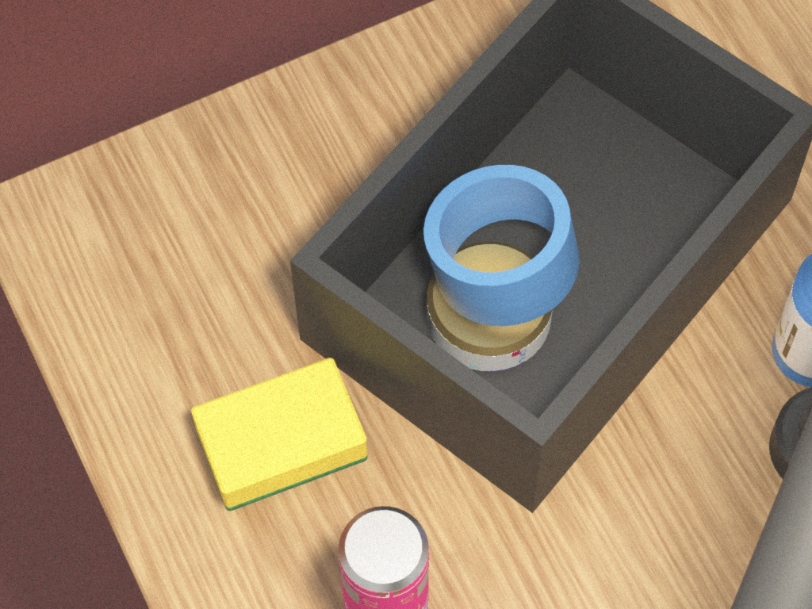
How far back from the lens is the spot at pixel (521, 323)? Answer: Around 1.37 meters
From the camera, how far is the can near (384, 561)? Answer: Around 1.20 meters
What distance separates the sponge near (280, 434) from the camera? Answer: Around 1.34 meters
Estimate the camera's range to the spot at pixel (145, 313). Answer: Around 1.41 meters
